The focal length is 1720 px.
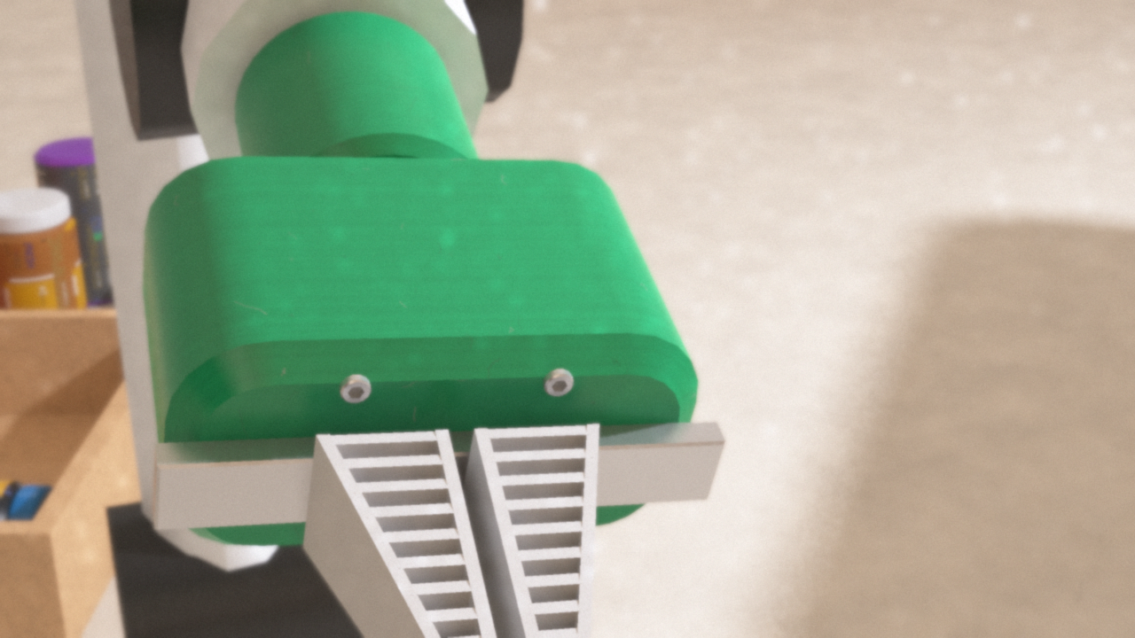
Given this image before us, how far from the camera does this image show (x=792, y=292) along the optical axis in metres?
1.350

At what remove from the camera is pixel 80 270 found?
1.262m

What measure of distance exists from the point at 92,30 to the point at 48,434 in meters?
0.611

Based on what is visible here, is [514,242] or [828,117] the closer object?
[514,242]

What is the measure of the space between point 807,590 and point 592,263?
672 mm

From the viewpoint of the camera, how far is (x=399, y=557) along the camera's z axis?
26.2 cm

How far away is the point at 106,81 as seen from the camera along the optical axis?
0.586 metres

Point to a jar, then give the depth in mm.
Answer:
[39, 252], 1224 mm

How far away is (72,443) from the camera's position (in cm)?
112.5

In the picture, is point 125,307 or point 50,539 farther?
point 50,539

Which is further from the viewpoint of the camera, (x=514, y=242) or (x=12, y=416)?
(x=12, y=416)

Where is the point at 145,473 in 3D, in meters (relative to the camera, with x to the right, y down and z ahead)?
(-0.158, 0.058, 0.643)

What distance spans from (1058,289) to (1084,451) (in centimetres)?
28.2

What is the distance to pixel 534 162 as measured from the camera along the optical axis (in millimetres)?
326

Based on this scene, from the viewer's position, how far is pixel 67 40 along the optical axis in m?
2.209

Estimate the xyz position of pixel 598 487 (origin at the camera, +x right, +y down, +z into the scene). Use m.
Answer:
(0.005, 0.029, 0.296)

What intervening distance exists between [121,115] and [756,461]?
59.1 cm

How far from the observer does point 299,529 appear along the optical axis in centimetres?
29.2
